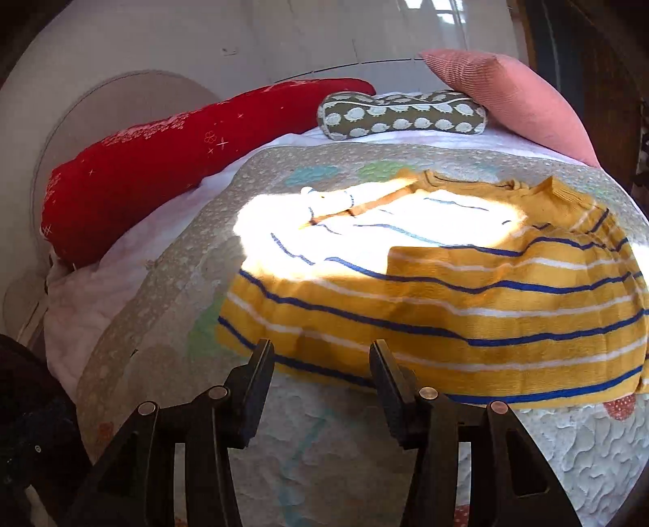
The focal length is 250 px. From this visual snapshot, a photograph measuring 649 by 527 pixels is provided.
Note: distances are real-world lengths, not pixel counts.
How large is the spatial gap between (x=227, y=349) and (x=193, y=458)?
0.153 meters

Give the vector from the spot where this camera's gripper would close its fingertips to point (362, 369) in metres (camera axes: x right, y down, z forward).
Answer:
(0.024, 0.017, 0.012)

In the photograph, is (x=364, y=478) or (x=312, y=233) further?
(x=312, y=233)

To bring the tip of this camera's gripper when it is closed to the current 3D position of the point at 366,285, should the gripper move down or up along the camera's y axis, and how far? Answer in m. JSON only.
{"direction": "up", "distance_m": 0.032}

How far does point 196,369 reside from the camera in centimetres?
18.3

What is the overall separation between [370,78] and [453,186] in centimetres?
192.5

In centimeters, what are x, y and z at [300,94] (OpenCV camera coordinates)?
(-6.1, -57.9, 62.3)

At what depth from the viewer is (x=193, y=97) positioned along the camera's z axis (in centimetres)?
117.2

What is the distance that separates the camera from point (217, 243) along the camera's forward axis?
1.034ft

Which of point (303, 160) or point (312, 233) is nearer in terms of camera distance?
point (312, 233)

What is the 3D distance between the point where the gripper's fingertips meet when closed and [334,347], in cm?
2.6

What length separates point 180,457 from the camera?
0.123 metres

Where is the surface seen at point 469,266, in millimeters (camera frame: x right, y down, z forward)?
(111, -9, 161)

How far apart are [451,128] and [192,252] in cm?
57.9

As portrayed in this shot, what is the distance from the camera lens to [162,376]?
17.9 centimetres

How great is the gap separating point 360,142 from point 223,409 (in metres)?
0.489

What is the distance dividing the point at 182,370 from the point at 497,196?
14.67 inches

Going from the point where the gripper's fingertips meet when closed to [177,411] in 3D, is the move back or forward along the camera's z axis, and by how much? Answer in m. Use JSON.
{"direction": "back", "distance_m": 0.062}

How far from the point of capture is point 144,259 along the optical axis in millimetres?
348

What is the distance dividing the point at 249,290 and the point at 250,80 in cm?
223.2

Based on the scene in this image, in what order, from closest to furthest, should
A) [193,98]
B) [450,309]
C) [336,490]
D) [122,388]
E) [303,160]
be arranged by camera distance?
[336,490] → [450,309] → [122,388] → [303,160] → [193,98]

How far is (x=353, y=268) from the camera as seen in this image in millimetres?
187

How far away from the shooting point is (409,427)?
61 millimetres

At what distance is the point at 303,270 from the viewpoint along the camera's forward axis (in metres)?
0.196

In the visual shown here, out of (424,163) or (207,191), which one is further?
(207,191)

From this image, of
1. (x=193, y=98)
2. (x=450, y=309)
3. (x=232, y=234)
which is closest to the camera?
(x=450, y=309)

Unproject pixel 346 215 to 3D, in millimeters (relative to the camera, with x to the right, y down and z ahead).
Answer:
(27, -66, 252)
